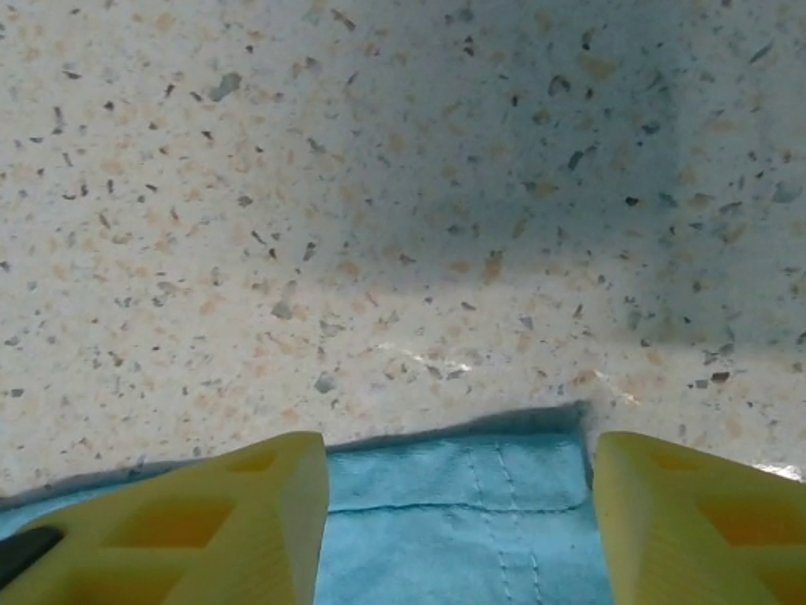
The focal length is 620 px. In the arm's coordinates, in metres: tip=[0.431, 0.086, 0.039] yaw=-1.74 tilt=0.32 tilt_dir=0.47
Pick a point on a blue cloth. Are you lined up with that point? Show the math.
Blue cloth: at (467, 518)
Spot straight below the gripper: (484, 387)
Error right in the image ≈ -0.003 m
Error up in the image ≈ -0.028 m
Image right, in the arm's axes = (cos(yaw), sin(yaw)) = (cos(-1.74), sin(-1.74)) = (-0.168, -0.986)
Image up, in the arm's axes = (-sin(yaw), cos(yaw)) = (0.986, -0.168)
Move = error right × image right + error up × image up = -0.003 × (-0.168, -0.986) + (-0.028) × (0.986, -0.168) = (-0.027, 0.008) m
Target = tip + move = (0.431, 0.086) + (-0.027, 0.008) = (0.404, 0.094) m
Distance to move = √((-0.027)² + 0.008²) = 0.028 m
Lined up (within 0.02 m)? 0.028 ≥ 0.02, so no
